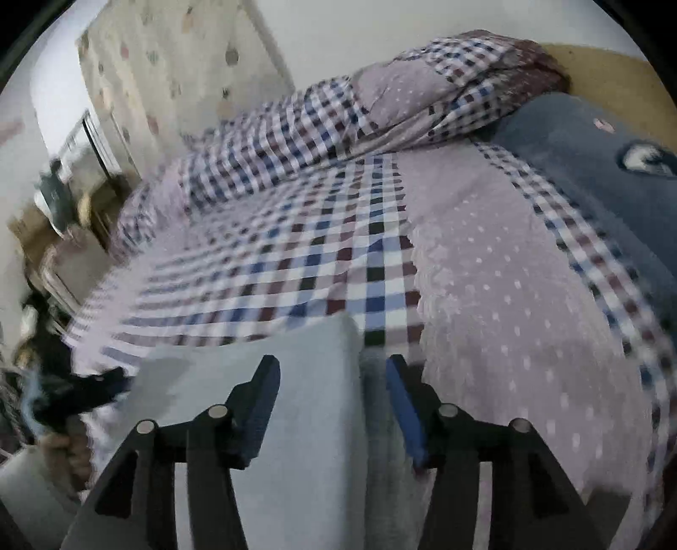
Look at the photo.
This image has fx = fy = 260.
- How far away does the spot at (x=523, y=149) sit from the point where this was shot in centimetres?
- About 46.3 centimeters from the camera.
- Which one is farther, camera-wise: the spot at (x=485, y=330) or the spot at (x=286, y=162)?
- The spot at (x=286, y=162) is deeper.
- Estimate the distance that separates the spot at (x=286, y=162) and the spot at (x=170, y=221). (Unit: centimetres)
- I get 47.8 centimeters.
